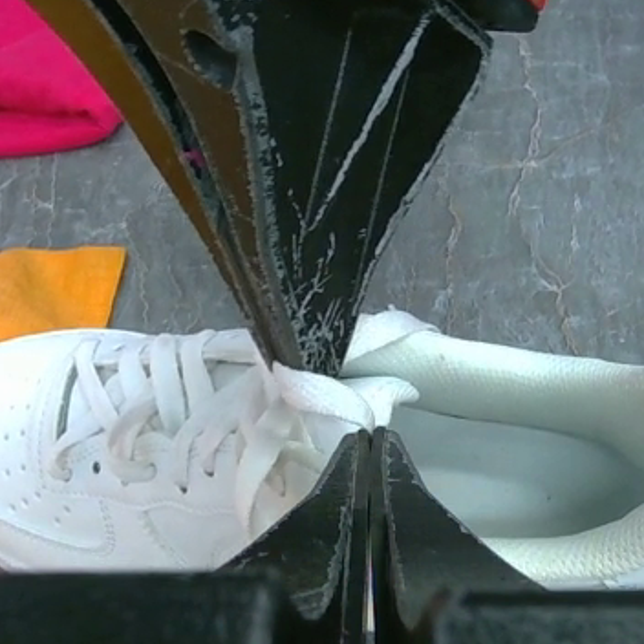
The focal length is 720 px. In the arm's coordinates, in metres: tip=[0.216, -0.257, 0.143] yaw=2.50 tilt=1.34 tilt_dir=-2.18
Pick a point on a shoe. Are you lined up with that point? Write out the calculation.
Shoe: pixel (79, 449)
Spot straight below the gripper: (428, 567)
Gap right in the picture: about -0.102 m
Gap up in the picture: about 0.025 m
Picture right, in the arm's axes = (cos(yaw), sin(yaw)) = (cos(2.50), sin(2.50)) = (-0.801, 0.598)
Picture up, in the arm's axes = (-sin(yaw), cos(yaw)) = (-0.598, -0.801)
Move = gap right * picture right + gap up * picture up = -0.102 * (-0.801, 0.598) + 0.025 * (-0.598, -0.801) = (0.067, -0.081) m
New position = tip + move = (0.216, -0.257) + (0.067, -0.081) = (0.283, -0.338) m
Distance to move = sqrt(0.067^2 + (-0.081)^2) = 0.105 m
Lined up (within 0.02 m)? 0.105 >= 0.02, so no
